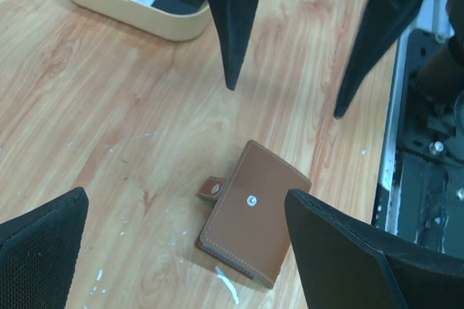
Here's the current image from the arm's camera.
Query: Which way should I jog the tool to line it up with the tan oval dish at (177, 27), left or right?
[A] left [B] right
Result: A
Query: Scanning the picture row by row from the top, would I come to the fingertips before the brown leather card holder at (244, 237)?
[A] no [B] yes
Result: B
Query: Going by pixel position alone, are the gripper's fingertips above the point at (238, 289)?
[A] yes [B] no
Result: A
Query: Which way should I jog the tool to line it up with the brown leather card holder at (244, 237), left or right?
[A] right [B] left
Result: A
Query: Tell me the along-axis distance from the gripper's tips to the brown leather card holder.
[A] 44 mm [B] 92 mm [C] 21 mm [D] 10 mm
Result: A
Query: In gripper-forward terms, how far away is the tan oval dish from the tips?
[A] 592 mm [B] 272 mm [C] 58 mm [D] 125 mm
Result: B
